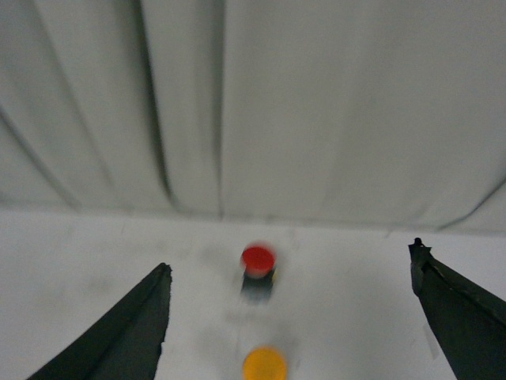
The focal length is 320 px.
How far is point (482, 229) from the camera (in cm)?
42.6
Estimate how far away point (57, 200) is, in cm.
45.8
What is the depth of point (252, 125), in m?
0.34
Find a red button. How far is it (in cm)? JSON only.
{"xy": [258, 257], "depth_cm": 33.5}
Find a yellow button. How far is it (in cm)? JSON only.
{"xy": [264, 363], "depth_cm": 30.5}
